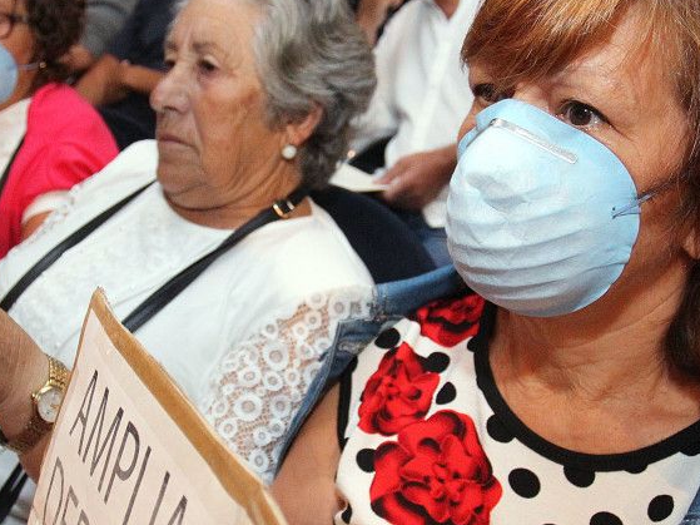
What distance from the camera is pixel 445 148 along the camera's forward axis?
3066 mm

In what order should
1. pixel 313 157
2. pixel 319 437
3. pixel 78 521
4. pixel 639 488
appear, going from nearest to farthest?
pixel 78 521
pixel 639 488
pixel 319 437
pixel 313 157

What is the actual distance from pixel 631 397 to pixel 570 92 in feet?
1.28

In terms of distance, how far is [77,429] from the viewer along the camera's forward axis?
38.7 inches

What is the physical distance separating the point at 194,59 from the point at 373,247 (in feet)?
1.69

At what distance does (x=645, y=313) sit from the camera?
118 cm

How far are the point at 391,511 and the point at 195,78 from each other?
1.00 metres

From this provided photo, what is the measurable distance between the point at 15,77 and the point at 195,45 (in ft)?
2.71

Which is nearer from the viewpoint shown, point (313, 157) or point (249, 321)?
point (249, 321)

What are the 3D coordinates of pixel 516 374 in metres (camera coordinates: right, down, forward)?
(0.22, 0.15, 1.26)

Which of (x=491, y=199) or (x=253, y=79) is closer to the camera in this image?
(x=491, y=199)

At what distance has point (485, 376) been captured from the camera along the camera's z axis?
1280mm

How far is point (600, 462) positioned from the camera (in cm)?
115

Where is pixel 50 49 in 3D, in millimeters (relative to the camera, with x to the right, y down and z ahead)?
(-817, -581, 2576)

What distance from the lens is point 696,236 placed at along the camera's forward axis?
3.73ft

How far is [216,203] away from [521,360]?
2.66 feet

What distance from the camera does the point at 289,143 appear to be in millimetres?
1914

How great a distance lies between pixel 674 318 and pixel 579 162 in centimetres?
28

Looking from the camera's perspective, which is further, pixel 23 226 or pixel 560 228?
pixel 23 226

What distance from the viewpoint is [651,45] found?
1.04 m

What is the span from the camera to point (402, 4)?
163 inches

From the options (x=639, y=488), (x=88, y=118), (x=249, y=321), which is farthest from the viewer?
(x=88, y=118)

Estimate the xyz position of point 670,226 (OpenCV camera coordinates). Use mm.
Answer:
(371, -42, 1120)
